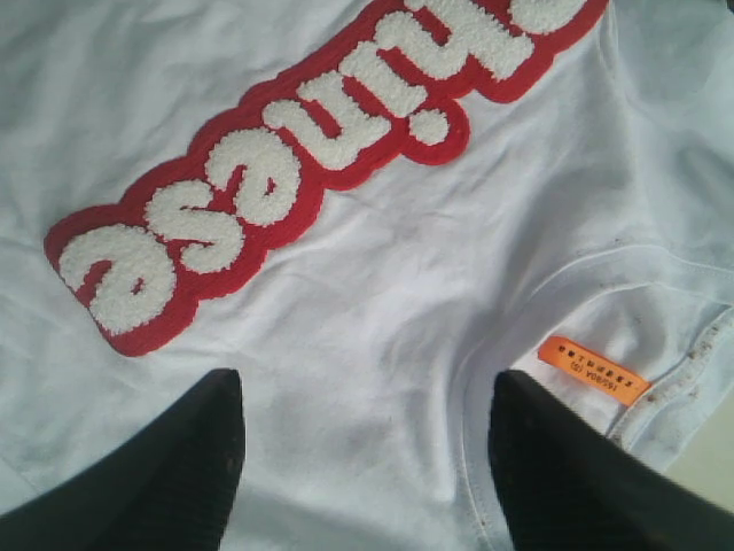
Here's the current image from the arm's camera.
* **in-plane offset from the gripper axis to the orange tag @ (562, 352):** Right by 9 centimeters, then down by 5 centimeters
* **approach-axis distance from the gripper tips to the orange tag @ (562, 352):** 11 centimeters
